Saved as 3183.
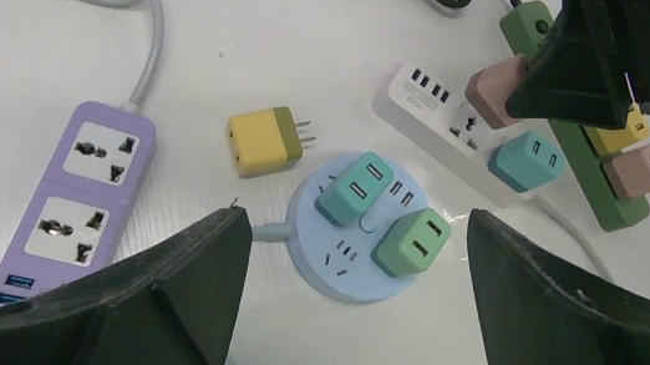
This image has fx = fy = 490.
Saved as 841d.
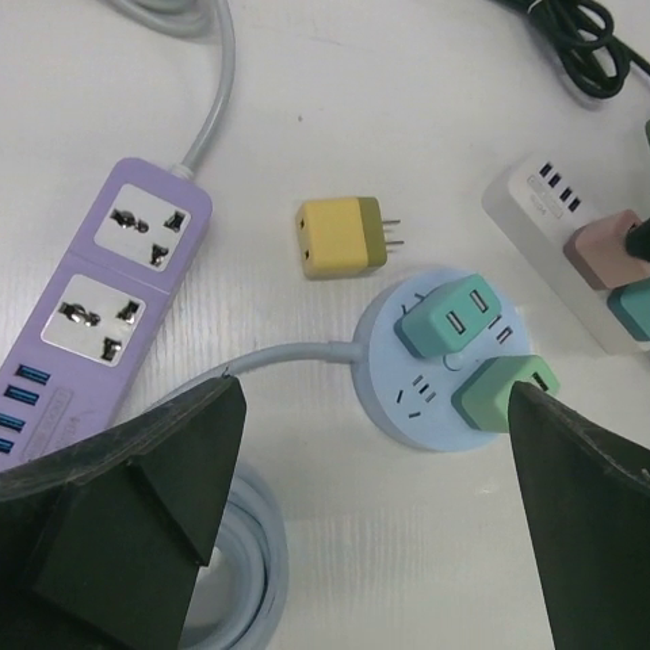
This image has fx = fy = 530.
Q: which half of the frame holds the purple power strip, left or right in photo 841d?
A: left
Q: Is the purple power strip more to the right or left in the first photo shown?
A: left
